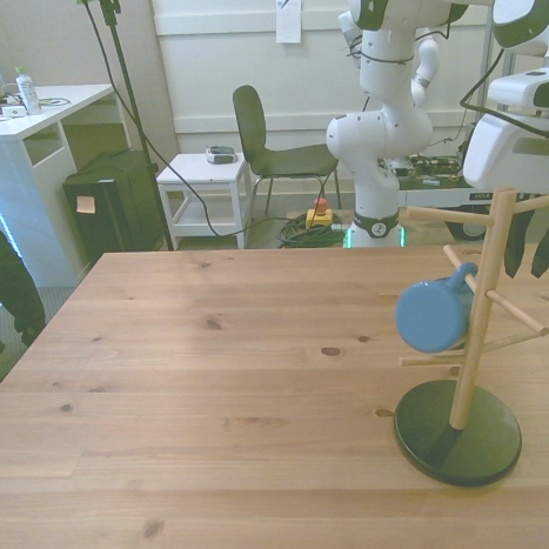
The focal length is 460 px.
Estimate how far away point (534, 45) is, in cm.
48.2
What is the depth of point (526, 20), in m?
0.45
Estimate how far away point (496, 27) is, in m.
0.50
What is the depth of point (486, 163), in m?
0.44
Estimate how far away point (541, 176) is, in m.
0.46
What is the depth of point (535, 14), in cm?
44.2
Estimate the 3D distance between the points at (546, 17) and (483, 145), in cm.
13.2
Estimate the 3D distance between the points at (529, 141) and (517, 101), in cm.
4.7
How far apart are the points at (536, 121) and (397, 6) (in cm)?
47.3
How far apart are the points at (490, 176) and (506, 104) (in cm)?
6.8
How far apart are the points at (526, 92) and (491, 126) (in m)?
0.04
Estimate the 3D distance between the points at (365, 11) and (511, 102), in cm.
46.7
